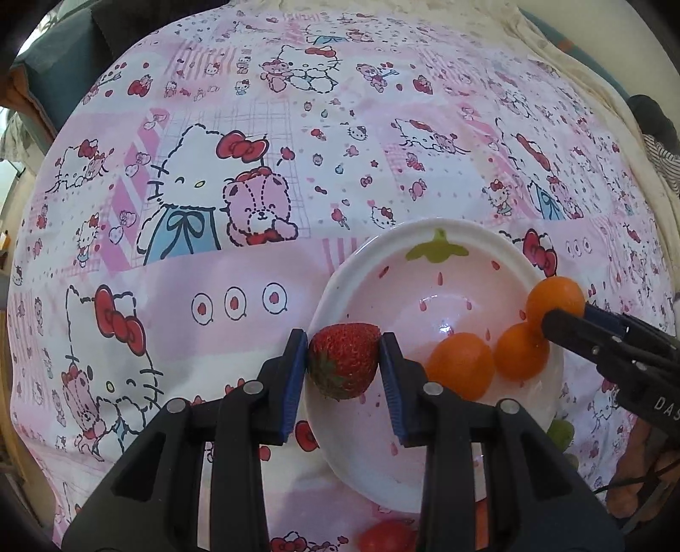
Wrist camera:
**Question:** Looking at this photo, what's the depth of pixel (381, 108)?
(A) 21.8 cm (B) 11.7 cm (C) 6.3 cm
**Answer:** A

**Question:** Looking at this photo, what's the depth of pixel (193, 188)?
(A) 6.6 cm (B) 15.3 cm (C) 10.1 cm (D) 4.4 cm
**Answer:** B

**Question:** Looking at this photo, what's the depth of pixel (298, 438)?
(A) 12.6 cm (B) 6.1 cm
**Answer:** A

